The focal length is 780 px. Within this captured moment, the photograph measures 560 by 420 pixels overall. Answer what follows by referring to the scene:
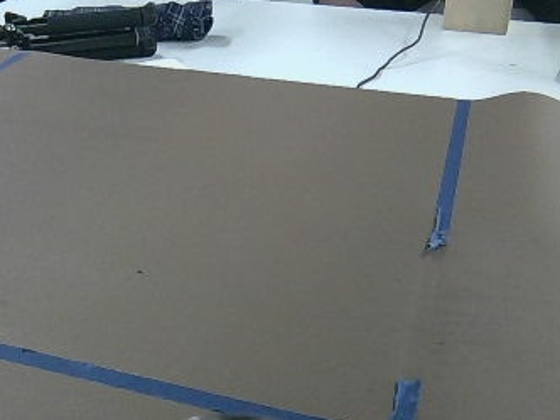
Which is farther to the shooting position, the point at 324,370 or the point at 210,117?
the point at 210,117

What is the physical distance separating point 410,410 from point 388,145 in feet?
0.899

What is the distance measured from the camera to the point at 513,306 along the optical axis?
0.396 metres

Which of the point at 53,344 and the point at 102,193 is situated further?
the point at 102,193

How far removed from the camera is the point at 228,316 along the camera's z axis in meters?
0.378

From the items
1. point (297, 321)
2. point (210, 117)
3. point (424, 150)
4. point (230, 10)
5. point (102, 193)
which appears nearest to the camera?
point (297, 321)

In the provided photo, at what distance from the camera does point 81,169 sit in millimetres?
517

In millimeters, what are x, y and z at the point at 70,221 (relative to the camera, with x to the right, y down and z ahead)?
(-124, 7, 454)

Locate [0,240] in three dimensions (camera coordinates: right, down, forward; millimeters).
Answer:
(-158, 17, 431)

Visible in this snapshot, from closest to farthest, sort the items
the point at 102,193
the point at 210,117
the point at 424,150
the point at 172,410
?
the point at 172,410 < the point at 102,193 < the point at 424,150 < the point at 210,117

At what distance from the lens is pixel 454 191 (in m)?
0.507

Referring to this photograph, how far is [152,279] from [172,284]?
11mm

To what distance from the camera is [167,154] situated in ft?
1.783

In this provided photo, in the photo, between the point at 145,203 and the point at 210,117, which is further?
the point at 210,117

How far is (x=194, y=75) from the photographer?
691 millimetres

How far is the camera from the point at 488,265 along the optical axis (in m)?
0.429

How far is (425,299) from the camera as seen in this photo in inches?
15.70

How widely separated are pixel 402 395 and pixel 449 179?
0.220 m

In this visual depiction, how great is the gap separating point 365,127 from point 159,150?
0.157m

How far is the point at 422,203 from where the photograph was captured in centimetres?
49.2

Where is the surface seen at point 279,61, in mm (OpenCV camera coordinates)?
(-2, -200, 1072)

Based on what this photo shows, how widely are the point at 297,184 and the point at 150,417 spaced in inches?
8.97

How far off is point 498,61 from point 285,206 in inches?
27.68
